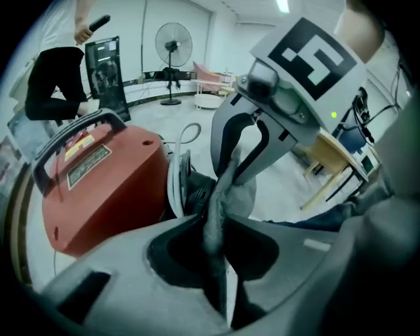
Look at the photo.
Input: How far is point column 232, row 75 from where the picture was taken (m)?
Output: 2.578 m
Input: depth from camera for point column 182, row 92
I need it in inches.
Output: 84.5 in
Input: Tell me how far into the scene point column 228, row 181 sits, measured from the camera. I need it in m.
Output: 0.123 m
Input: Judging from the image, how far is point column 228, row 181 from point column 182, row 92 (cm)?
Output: 286.0 cm
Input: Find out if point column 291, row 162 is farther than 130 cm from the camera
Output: No
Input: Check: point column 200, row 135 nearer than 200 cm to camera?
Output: Yes
